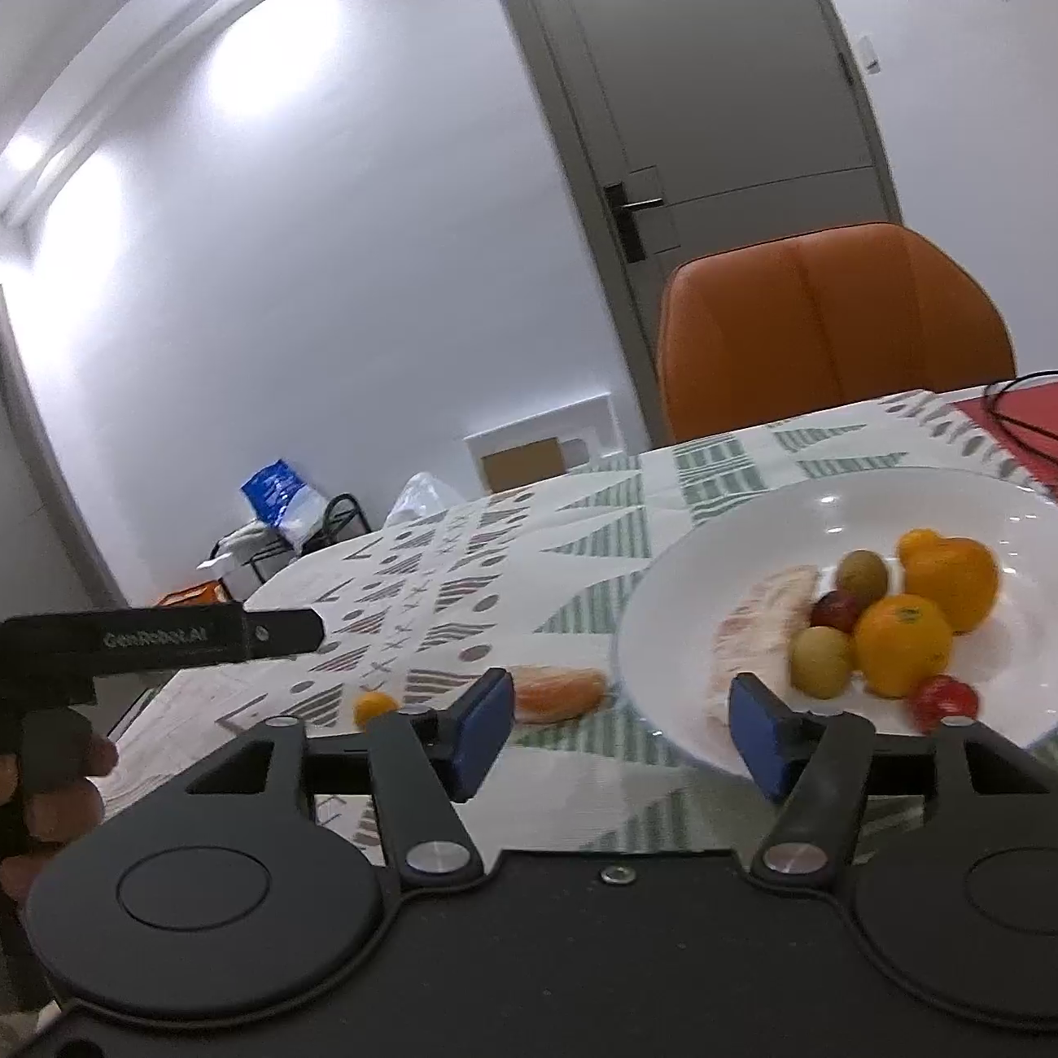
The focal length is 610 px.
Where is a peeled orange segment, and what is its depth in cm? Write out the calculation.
Location: (557, 693)
Endpoints: (558, 722), (559, 667)
Size in the image = √((559 - 558)² + (722 - 667)²) = 55 px
Real size ≈ 2.5 cm
Distance = focal length · real size / size in the image = 610 · 2.5 / 55 = 27.7 cm
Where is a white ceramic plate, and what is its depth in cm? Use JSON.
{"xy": [1031, 519], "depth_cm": 22.6}
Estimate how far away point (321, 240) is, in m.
1.558
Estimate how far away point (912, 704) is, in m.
0.185
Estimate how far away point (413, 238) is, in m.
1.555
